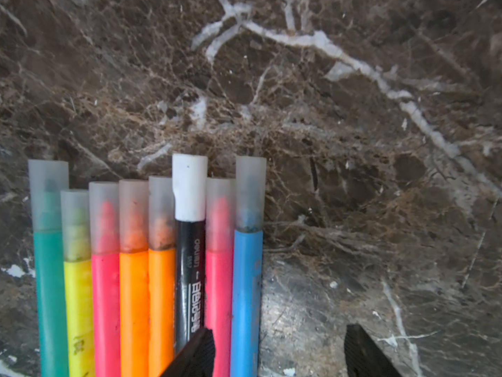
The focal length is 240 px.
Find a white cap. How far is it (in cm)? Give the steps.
Pixel: (188, 187)
Edge pixels: (189, 221), (190, 155)
Span in the image = √((190 − 189)² + (221 − 155)²) = 66 px
Actual span ≈ 3.2 cm
Distance from the camera = focal length × actual span ÷ span in the image = 240 × 3.2 ÷ 66 = 11.6 cm
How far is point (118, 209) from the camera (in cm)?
12.7
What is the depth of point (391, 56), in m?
0.117
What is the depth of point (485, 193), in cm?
12.3
